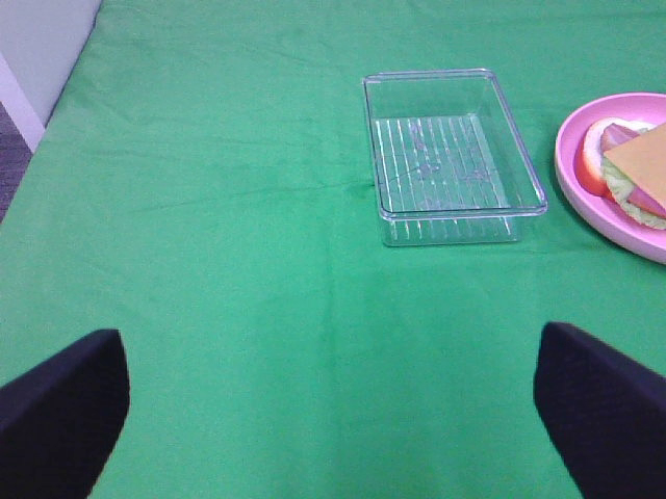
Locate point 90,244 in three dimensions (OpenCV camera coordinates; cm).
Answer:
(-21.0, 1.6, 45.1)

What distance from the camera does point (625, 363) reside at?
97mm

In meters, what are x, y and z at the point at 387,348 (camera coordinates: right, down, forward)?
(0.042, 0.092, 0.385)

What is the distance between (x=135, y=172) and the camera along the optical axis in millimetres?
508

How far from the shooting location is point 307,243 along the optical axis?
448mm

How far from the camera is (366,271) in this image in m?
0.429

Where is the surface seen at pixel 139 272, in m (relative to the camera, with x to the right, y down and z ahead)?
(-0.160, 0.039, 0.432)

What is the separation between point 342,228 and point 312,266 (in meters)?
0.049

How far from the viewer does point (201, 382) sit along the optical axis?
0.372 m

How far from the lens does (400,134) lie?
0.538 meters

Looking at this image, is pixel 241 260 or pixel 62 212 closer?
pixel 241 260

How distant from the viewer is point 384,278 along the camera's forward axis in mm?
425

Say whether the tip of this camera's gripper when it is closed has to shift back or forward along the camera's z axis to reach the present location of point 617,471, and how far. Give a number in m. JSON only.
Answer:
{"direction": "back", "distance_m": 0.028}

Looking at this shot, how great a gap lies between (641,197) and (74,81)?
1.971 ft

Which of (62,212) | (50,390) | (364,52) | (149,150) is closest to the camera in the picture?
(50,390)

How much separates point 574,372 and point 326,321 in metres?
0.303

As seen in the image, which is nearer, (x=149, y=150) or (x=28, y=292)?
(x=28, y=292)

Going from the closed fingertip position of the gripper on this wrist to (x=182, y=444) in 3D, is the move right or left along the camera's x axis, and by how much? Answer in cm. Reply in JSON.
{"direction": "left", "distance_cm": 9.9}

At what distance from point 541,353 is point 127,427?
12.48 inches

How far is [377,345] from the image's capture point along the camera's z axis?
1.270 ft

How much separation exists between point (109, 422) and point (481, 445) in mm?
292

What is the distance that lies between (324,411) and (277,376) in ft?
0.139

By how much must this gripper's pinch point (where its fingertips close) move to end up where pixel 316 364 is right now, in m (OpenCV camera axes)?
(-0.010, 0.070, 0.258)

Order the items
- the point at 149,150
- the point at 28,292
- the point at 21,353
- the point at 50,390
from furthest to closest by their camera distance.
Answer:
the point at 149,150 → the point at 28,292 → the point at 21,353 → the point at 50,390

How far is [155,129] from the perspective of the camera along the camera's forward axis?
54.8cm

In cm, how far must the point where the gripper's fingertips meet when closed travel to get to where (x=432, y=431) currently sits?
26.0

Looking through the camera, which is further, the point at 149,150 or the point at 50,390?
the point at 149,150
